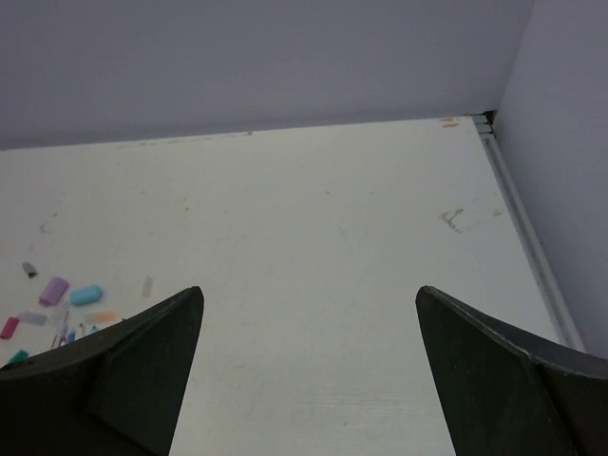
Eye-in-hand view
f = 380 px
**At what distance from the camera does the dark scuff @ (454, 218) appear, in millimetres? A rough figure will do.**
585 millimeters

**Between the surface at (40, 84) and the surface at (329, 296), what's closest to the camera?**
The surface at (329, 296)

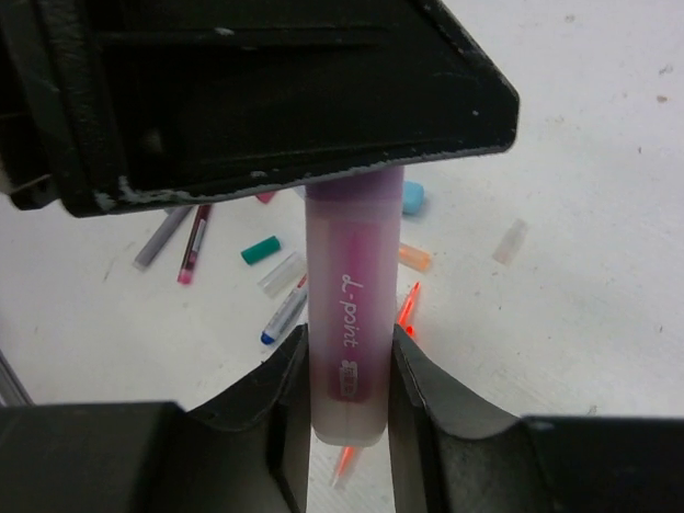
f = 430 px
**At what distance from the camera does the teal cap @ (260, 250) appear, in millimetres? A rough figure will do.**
352 millimeters

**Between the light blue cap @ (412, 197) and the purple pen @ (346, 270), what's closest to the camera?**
The purple pen

